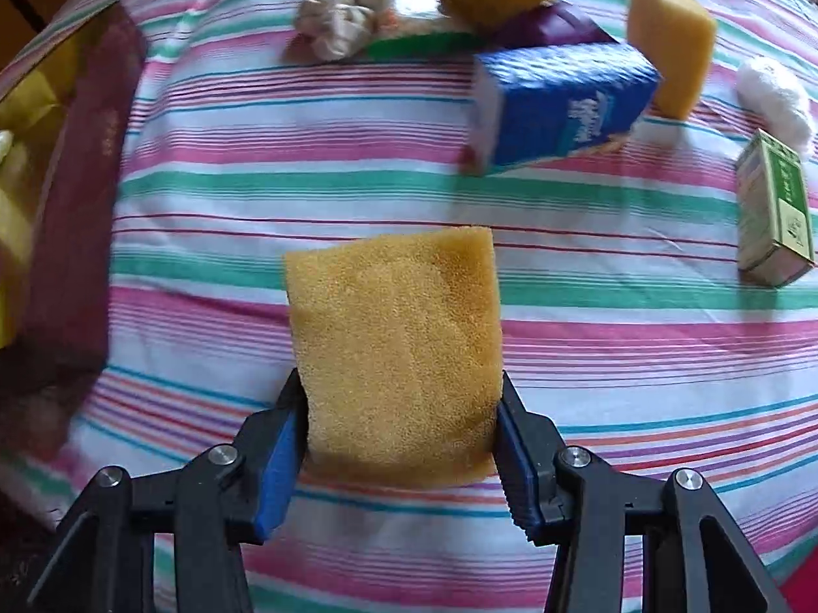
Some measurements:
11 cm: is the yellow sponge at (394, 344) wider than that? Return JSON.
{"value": false}

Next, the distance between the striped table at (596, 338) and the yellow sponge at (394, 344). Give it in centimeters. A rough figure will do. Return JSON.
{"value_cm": 8}

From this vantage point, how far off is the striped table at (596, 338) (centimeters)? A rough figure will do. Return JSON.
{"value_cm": 13}

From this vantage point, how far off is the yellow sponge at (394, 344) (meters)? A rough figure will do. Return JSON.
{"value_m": 0.10}

